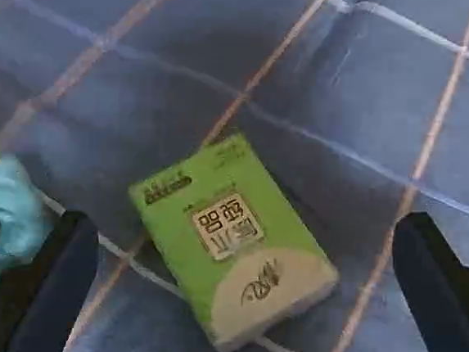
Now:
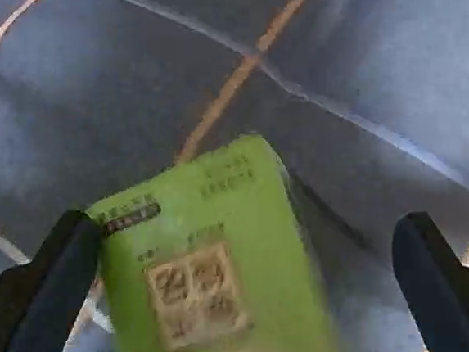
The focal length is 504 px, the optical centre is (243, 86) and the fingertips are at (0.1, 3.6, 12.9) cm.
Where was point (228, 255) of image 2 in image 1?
[243, 199]
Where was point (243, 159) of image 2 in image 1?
[239, 145]
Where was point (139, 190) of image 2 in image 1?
[172, 170]
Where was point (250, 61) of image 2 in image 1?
[240, 99]
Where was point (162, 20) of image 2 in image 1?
[177, 73]
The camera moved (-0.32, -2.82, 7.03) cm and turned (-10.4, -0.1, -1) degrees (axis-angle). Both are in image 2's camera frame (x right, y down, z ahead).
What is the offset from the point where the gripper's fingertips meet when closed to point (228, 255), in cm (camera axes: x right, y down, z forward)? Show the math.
In image 1: (243, 199)
Lens distortion: small
With the camera's turn undone = (243, 199) rotated by (10.4, 0.1, 1) degrees = (243, 106)
Shift in y = 106 - 255 = -149 px
Pixels from centre = 106 - 86 = 20 px
Depth = (focal length × move down - pixels from centre × move ahead) / shift = (504 × (-2.82) - 20 × 7.03) / (-149) = (-1421.28 - 140.6) / (-149) = -1561.88 / (-149) = 10.5 cm
Right of the camera ≈ -0.3 cm
Down from the camera ≈ 3.7 cm
Offset = (right, down, depth) - fingertips = (-0.3, 3.7, 10.5) - (0.1, 3.6, 12.9) = (-0.4, 0.1, -2.4) cm
Between the fingers? yes
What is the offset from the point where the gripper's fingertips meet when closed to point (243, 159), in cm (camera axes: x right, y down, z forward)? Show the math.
In image 1: (239, 145)
Lens distortion: small
With the camera's turn undone = (239, 145) rotated by (10.4, 0.1, 1) degrees = (240, 53)
Shift in y = 53 - 159 = -106 px
Pixels from centre = 53 - 86 = -33 px
Depth = (focal length × move down - pixels from centre × move ahead) / shift = (504 × (-2.82) - (-33) × 7.03) / (-106) = (-1421.28 - (-231.99)) / (-106) = -1189.29 / (-106) = 11.2 cm
Right of the camera = (x - centre x) × depth / focal length = (243 - 243) × 11.2 / 504 = 0.0 cm
Down from the camera = (y - centre y) × depth / focal length = (159 - 86) × 11.2 / 504 = 1.6 cm
Offset = (right, down, depth) - fingertips = (0.0, 1.6, 11.2) - (0.1, 3.6, 12.9) = (-0.1, -2.0, -1.7) cm
Between the fingers? no
